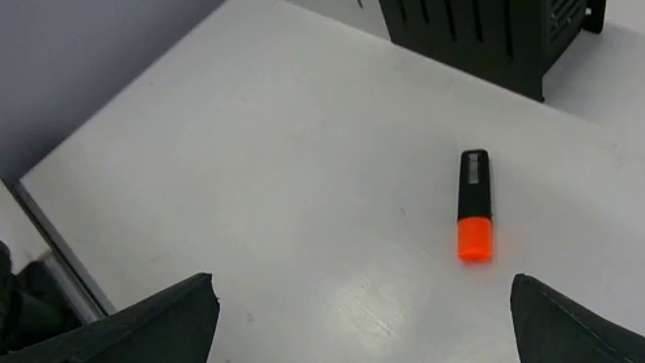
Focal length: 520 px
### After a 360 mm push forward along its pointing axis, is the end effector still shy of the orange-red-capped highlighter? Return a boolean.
false

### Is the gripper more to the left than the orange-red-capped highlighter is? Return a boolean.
true

